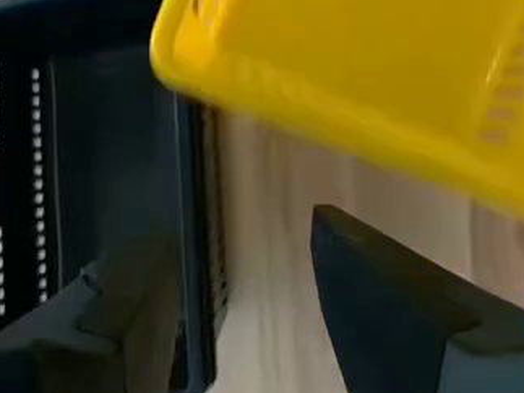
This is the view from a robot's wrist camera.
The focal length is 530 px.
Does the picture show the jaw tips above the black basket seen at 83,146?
no
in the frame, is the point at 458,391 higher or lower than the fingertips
lower
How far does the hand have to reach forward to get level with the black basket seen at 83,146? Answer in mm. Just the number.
160
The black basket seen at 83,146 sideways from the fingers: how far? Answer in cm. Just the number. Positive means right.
-7.4
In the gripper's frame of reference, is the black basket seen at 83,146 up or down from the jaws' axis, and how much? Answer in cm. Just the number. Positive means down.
4.0
